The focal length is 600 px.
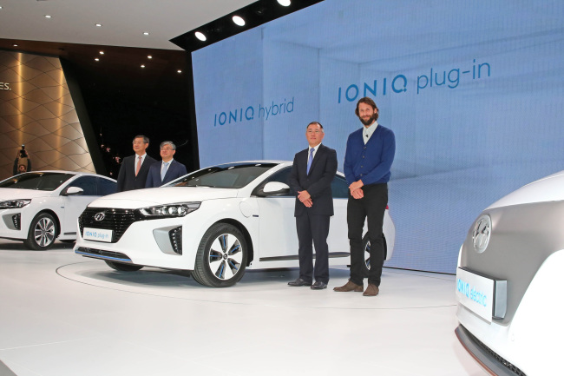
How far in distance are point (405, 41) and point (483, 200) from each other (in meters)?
2.35

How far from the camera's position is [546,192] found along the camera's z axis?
1.81 m

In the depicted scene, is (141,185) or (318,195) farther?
(141,185)

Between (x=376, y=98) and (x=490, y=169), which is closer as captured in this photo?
(x=490, y=169)

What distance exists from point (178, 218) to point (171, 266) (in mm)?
405

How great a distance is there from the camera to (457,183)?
7.00 m

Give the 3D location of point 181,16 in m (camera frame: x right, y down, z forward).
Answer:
(-1.75, -2.99, 10.53)

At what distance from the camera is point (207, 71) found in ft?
37.3

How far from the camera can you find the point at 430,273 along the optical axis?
7293 millimetres

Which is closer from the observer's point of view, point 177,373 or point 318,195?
point 177,373

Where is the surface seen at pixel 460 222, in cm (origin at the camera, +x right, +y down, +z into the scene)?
(206, 40, 696)

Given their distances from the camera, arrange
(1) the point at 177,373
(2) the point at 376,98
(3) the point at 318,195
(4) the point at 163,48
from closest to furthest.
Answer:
(1) the point at 177,373, (3) the point at 318,195, (2) the point at 376,98, (4) the point at 163,48

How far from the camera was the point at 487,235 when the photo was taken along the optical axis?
6.83 ft

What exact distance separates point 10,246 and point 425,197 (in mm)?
6241

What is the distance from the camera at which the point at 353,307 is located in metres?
4.57

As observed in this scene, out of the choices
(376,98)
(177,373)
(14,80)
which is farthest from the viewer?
(14,80)

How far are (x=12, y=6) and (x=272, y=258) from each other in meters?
7.76

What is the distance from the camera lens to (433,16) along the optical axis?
291 inches

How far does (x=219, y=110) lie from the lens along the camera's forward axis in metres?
11.1

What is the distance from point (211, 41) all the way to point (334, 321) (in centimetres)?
831

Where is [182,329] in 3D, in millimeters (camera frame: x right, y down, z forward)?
(-597, 850, 3623)

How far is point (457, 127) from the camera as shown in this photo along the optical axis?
7.06 meters

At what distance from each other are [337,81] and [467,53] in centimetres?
212
